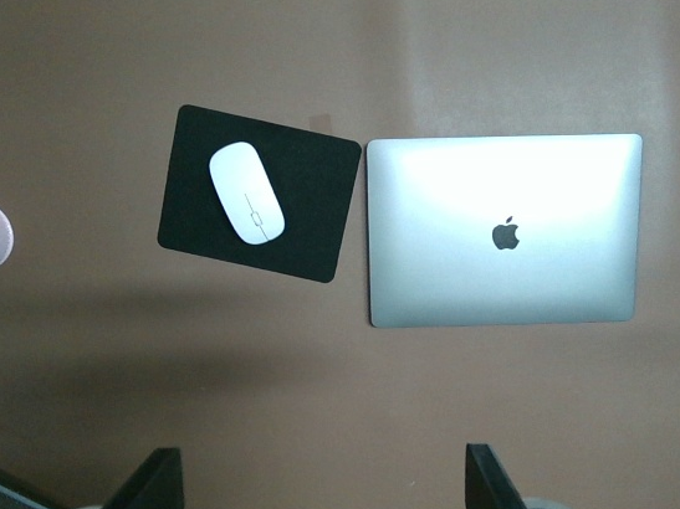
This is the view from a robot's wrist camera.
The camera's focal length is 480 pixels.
The vector from the surface at [599, 453] to the surface at [4, 399] has a length of 72.3 cm.
Going straight from the surface at [90, 270] to the surface at [349, 320] covers 30.5 cm.
Along the camera's viewing axis, the surface at [90, 270] is 56.2 cm out.
The camera sees the surface at [226, 122] at a depth of 53.8 cm.
The range from the camera to the surface at [349, 320] is 55.5 cm.
From where the picture was taken, the surface at [599, 453] is about 56.0 cm away.
